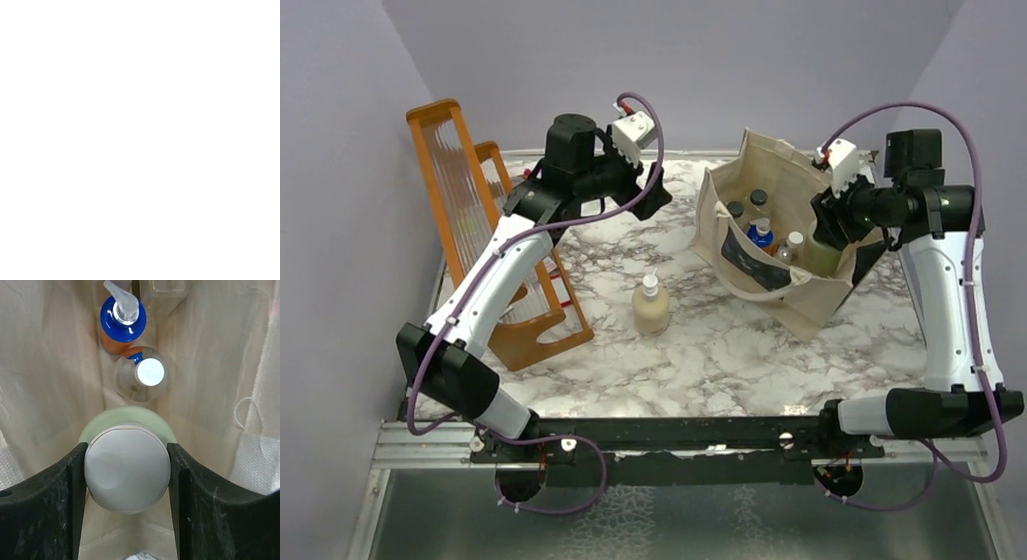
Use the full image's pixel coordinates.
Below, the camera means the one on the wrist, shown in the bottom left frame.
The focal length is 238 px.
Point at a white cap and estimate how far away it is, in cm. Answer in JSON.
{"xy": [142, 375], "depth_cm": 25.6}
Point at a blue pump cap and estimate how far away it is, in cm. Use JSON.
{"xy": [121, 319], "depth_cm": 25.4}
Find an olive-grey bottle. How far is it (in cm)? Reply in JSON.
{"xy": [127, 470], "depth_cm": 12.2}
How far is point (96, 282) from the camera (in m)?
0.250
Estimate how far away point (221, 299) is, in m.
0.227
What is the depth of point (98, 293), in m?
0.276
